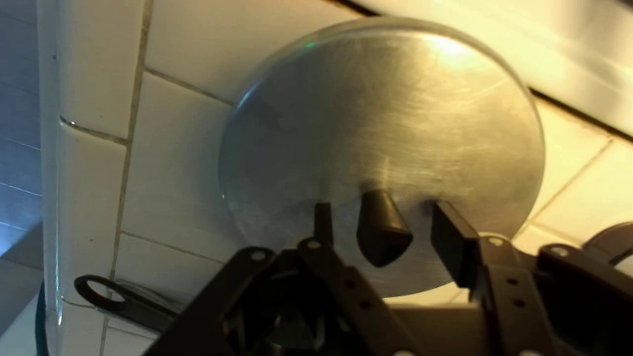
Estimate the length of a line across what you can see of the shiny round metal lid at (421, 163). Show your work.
Real size: about 14.0 cm
Endpoints: (244, 94), (531, 207)
Size in the image = sqrt((531 - 244)^2 + (207 - 94)^2) = 308 px
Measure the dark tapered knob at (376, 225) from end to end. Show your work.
Real size: about 3.1 cm
Endpoints: (362, 198), (395, 259)
Size in the image = sqrt((395 - 362)^2 + (259 - 198)^2) = 69 px
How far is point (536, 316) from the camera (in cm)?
8.3
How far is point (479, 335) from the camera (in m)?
0.086
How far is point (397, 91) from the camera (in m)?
0.140
